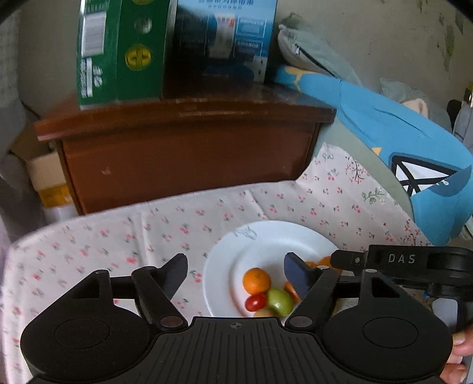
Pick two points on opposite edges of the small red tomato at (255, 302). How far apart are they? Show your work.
Real size: about 2.5 cm
Edges: (244, 305), (267, 300)
Size in pixels = sqrt((267 - 244)^2 + (305 - 300)^2) = 24 px
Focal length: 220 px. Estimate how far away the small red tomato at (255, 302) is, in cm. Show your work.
Distance from the camera = focal length * real size / size in pixels = 220 * 2.5 / 24 = 22.9 cm
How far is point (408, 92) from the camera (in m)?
0.709
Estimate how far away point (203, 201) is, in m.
0.363
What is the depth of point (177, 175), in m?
0.341
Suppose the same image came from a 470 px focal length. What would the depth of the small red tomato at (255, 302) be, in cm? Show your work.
Distance from the camera = focal length * real size / size in pixels = 470 * 2.5 / 24 = 49.0 cm
